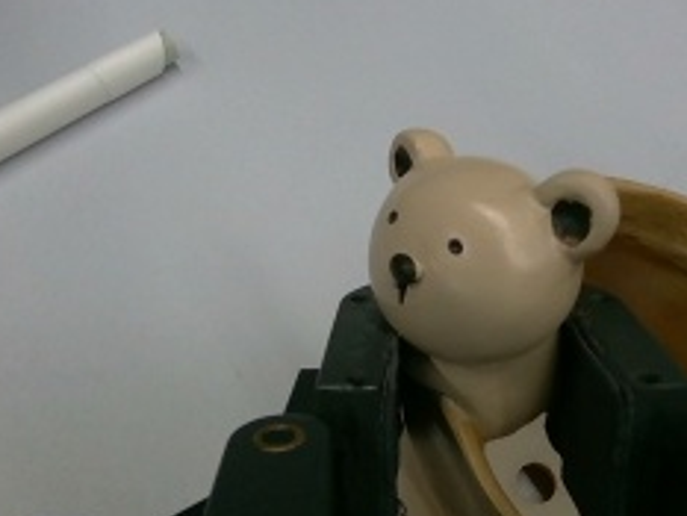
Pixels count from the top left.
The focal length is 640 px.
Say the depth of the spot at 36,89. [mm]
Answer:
222
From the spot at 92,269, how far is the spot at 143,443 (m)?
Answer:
0.053
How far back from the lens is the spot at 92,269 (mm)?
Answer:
186
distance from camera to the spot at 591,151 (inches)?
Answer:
8.4
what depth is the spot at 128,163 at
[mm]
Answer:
207
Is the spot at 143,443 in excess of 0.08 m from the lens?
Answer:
Yes
